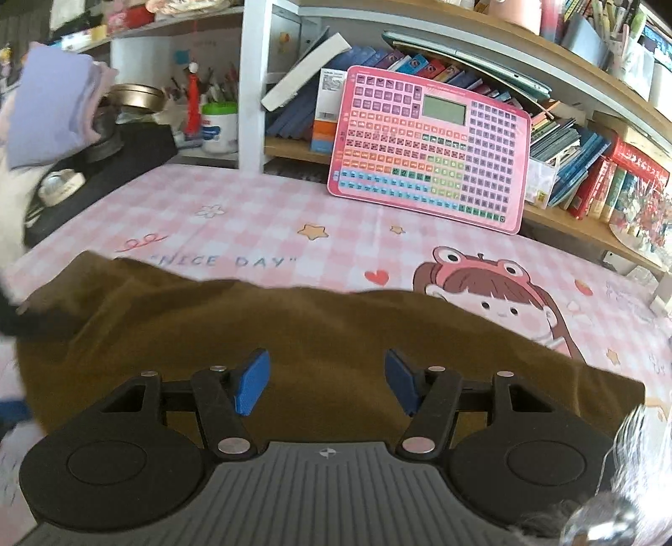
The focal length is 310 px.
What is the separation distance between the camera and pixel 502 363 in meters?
0.208

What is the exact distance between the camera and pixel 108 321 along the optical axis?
6.49 inches

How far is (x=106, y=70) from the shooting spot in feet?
1.225

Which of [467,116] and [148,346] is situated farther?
[467,116]

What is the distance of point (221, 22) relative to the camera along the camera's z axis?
0.511 metres

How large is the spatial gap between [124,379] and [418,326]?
0.204 meters

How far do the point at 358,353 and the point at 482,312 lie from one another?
0.159 m

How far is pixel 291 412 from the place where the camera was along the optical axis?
16.9 centimetres

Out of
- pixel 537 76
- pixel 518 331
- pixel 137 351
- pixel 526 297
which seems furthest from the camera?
pixel 537 76

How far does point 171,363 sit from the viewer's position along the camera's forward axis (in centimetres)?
17.5

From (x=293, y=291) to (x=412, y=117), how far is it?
0.348m

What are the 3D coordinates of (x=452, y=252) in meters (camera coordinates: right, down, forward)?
(0.159, -0.035, 0.370)

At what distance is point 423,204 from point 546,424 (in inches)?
16.60

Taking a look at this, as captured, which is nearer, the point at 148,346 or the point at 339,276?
the point at 148,346

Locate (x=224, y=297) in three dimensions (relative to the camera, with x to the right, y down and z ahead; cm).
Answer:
(-7.0, 1.3, 21.2)

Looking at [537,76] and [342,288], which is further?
[537,76]

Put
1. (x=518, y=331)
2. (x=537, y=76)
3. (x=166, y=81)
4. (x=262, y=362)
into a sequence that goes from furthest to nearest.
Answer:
(x=166, y=81), (x=537, y=76), (x=518, y=331), (x=262, y=362)

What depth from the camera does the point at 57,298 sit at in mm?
160

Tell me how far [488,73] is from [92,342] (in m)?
0.570

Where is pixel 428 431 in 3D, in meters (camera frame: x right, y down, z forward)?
(0.023, 0.033, 0.061)

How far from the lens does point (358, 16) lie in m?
0.409

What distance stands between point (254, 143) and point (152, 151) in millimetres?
210

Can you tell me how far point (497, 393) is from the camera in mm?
71
